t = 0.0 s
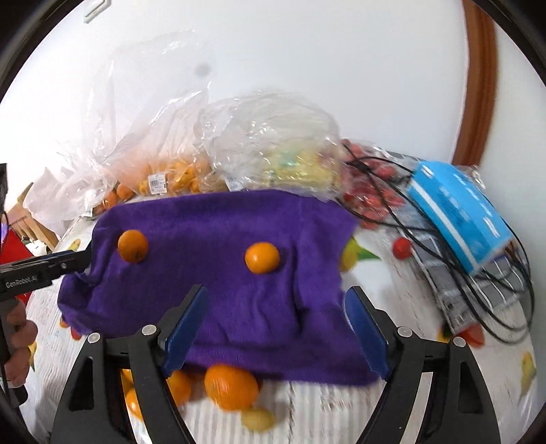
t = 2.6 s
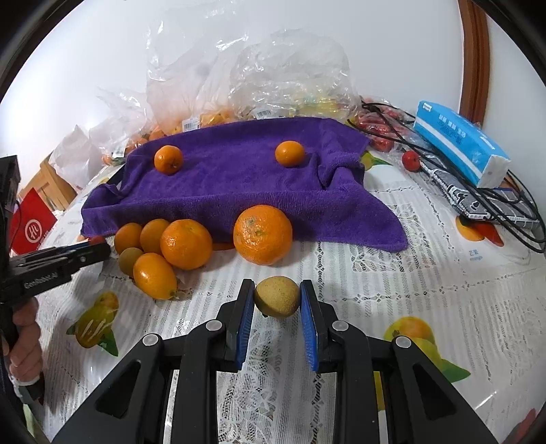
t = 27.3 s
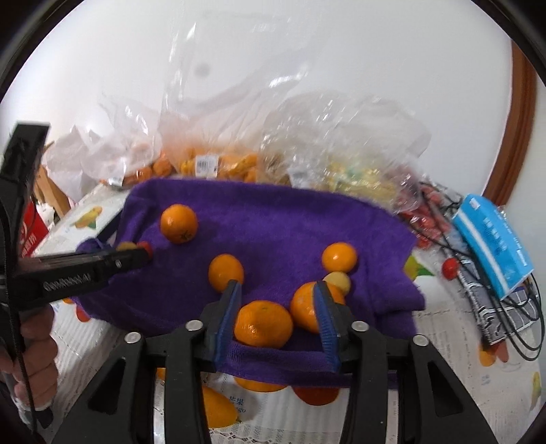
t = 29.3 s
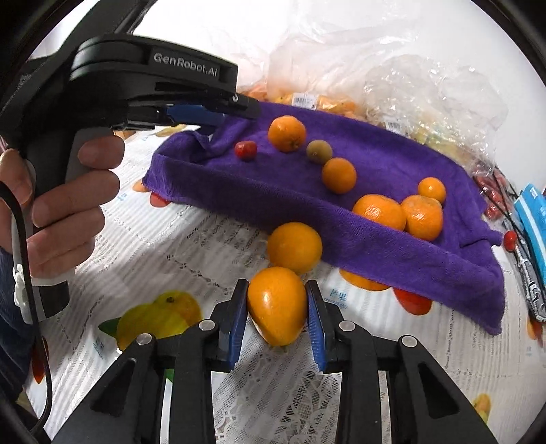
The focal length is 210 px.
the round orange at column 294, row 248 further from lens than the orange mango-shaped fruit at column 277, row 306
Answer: yep
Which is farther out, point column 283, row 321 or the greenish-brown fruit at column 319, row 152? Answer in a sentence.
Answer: Between point column 283, row 321 and the greenish-brown fruit at column 319, row 152, the one lying at greater depth is the greenish-brown fruit at column 319, row 152.
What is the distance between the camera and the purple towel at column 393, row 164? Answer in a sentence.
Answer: The estimated depth of the purple towel at column 393, row 164 from the camera is 9.3 inches.
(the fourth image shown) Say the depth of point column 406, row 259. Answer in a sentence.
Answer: Point column 406, row 259 is at a depth of 4.5 inches.
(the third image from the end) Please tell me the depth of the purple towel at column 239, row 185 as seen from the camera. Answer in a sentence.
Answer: From the lens, the purple towel at column 239, row 185 is about 8.8 inches away.
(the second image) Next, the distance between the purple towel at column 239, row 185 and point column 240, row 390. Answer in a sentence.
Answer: From the purple towel at column 239, row 185 to point column 240, row 390 it is 7.6 inches.
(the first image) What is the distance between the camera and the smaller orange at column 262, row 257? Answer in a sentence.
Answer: The smaller orange at column 262, row 257 appears at a camera distance of 7.9 inches.
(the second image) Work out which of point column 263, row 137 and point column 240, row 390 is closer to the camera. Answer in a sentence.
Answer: Of point column 240, row 390 and point column 263, row 137, the one nearer the lens is point column 240, row 390.
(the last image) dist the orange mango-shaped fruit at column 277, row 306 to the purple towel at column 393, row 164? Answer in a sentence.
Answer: A string stretched from the orange mango-shaped fruit at column 277, row 306 to the purple towel at column 393, row 164 would measure 9.4 inches.
